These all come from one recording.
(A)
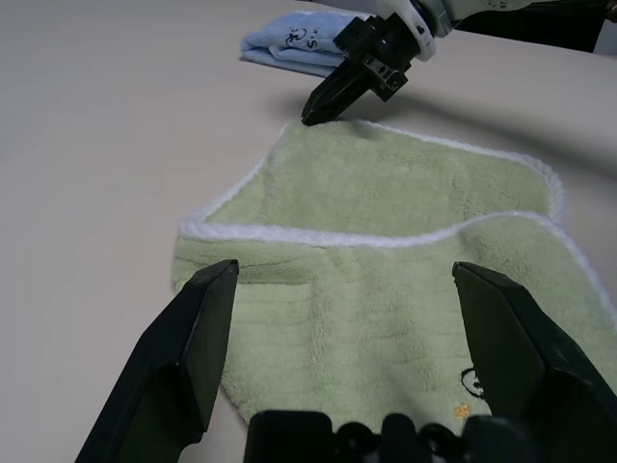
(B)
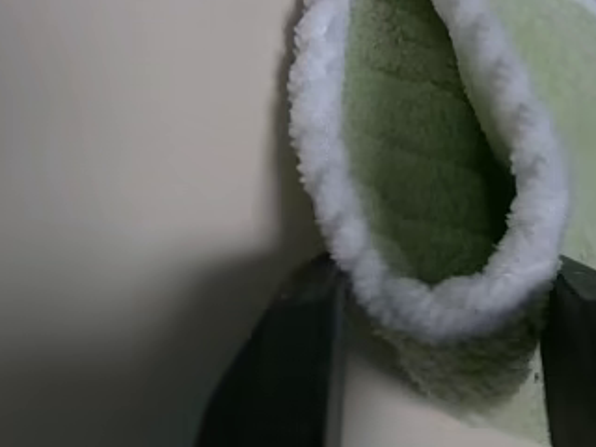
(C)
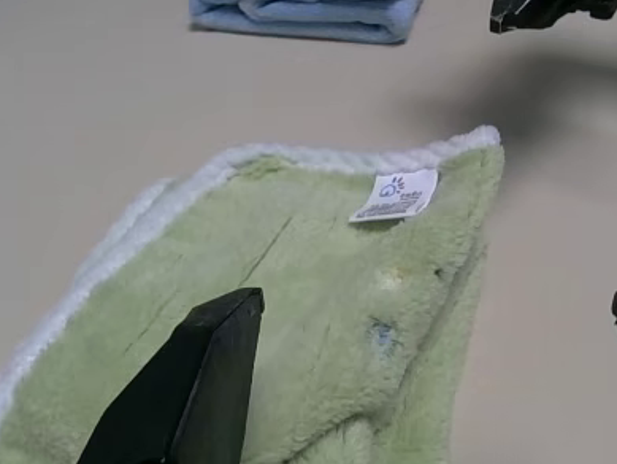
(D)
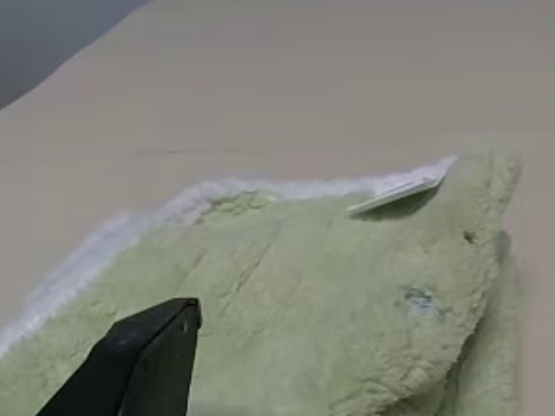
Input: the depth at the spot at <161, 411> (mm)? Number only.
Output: 107
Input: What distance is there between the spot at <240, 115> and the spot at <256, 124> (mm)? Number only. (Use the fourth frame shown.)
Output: 23
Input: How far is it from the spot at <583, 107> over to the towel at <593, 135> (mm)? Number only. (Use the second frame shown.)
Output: 8
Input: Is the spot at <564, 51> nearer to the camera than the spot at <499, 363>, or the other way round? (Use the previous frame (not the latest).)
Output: spot at <499, 363>
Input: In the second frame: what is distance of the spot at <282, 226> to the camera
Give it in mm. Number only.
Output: 128
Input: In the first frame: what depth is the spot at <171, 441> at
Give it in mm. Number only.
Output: 76
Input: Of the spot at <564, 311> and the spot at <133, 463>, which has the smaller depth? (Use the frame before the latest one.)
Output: spot at <133, 463>
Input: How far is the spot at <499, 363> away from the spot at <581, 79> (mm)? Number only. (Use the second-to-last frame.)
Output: 235
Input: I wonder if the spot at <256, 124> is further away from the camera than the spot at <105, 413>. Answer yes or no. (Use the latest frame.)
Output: Yes
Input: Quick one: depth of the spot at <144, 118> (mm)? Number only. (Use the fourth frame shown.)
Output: 451
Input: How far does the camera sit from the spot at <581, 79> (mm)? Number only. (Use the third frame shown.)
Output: 378
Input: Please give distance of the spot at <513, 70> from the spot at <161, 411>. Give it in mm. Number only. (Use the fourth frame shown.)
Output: 416
